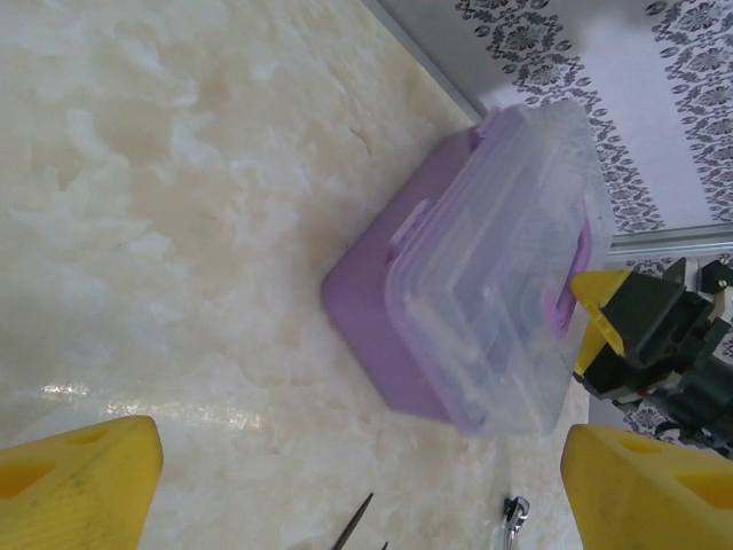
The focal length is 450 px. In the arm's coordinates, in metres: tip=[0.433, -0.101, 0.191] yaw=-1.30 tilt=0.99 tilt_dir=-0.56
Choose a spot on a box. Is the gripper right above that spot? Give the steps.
Box: pixel (481, 275)
Spot straight below the gripper: (81, 385)
Gap right in the image ≈ 0.188 m
Gap up in the image ≈ 0.063 m
Image right, in the arm's axes = (cos(yaw), sin(yaw)) = (cos(-1.30), sin(-1.30)) = (0.267, -0.964)
Image up, in the arm's axes = (-sin(yaw), cos(yaw)) = (0.964, 0.267)
Move = gap right * image right + gap up * image up = 0.188 * (0.267, -0.964) + 0.063 * (0.964, 0.267) = (0.111, -0.164) m
Target = tip + move = (0.433, -0.101) + (0.111, -0.164) = (0.544, -0.265) m
Distance to move = sqrt(0.111^2 + (-0.164)^2) = 0.198 m
Lined up (within 0.02 m)? 0.198 >= 0.02, so no
